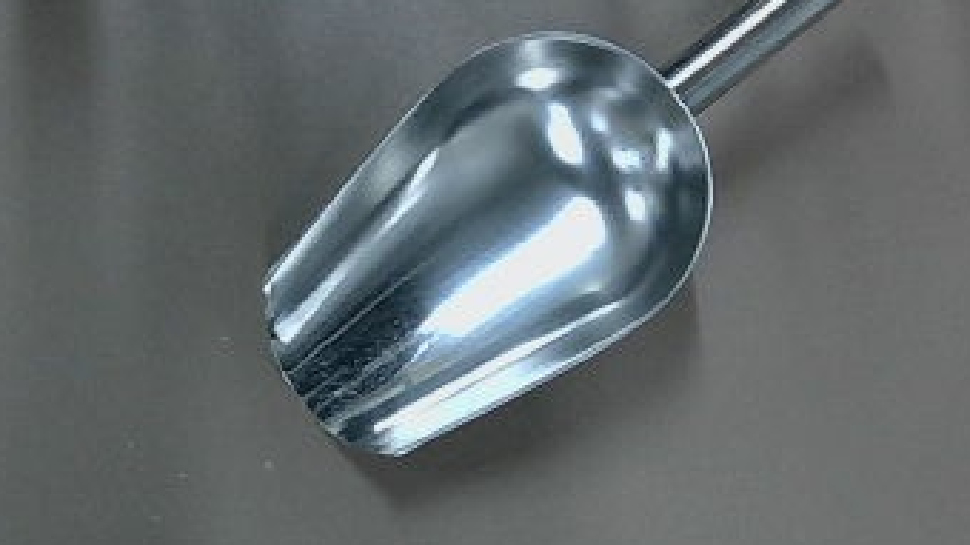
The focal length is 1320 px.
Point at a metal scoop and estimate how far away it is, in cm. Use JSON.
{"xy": [532, 215], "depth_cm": 41.8}
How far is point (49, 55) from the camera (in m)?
0.44
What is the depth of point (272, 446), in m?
0.42
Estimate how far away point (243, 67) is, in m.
0.45
